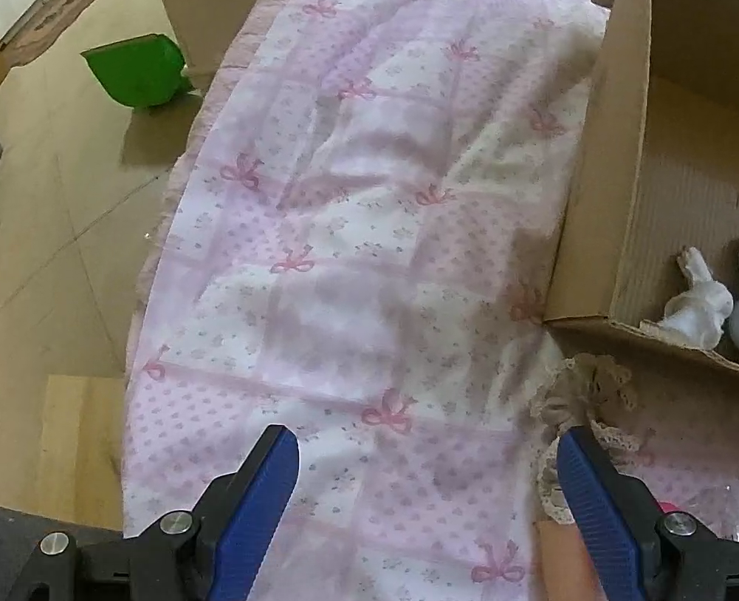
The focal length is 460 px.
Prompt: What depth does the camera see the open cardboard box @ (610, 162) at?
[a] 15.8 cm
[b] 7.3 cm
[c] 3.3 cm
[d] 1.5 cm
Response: [a] 15.8 cm

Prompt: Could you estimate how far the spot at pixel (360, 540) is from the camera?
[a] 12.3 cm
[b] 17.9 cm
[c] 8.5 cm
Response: [b] 17.9 cm

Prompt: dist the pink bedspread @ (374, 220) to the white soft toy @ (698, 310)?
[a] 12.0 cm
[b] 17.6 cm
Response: [b] 17.6 cm

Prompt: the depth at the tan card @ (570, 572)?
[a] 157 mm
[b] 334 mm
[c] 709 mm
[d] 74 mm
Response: [a] 157 mm

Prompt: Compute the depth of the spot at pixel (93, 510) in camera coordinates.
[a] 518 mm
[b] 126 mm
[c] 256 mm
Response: [a] 518 mm

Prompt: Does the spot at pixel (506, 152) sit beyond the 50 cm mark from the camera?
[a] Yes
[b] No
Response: [b] No

